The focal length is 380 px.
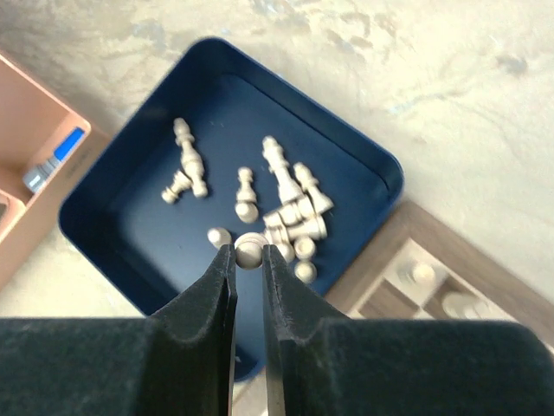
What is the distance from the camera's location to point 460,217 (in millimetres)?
291

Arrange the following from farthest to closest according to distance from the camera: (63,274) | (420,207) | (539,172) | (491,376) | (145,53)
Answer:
1. (145,53)
2. (63,274)
3. (539,172)
4. (420,207)
5. (491,376)

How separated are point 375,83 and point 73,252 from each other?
0.966 feet

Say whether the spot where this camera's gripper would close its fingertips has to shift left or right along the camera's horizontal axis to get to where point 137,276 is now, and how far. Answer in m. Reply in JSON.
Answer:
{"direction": "left", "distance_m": 0.105}

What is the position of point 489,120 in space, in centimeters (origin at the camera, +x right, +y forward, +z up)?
(16.4, 30.1, 6.7)

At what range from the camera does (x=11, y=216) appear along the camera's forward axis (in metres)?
0.295

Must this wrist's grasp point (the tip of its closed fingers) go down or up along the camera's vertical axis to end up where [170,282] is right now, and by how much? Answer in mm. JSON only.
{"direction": "down", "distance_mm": 43}

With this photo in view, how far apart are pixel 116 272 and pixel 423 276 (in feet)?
0.723

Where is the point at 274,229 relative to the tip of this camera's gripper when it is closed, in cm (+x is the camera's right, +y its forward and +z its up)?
(0.9, 13.6, 0.2)

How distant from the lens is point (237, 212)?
0.291 meters

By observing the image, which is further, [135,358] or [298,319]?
[298,319]

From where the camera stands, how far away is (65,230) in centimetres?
26.1

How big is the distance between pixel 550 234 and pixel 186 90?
29.7cm

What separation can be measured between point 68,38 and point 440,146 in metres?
0.354

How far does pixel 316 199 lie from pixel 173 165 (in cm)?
12.5

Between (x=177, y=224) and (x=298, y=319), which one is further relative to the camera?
(x=177, y=224)

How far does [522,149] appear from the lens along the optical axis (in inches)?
11.63

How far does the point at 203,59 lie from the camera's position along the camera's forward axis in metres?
0.291

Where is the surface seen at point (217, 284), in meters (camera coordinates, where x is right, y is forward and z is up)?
(-0.016, 0.099, -0.020)

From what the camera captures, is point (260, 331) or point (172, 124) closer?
point (260, 331)

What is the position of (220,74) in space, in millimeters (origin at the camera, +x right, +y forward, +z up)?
(-50, 326, 116)

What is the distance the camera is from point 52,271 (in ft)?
1.034

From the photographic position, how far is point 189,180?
301 mm

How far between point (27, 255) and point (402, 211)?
1.030 feet

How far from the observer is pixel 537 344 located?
0.112ft

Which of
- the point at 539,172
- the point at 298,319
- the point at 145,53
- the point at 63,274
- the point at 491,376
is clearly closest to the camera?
the point at 491,376

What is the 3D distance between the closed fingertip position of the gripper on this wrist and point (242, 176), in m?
0.158
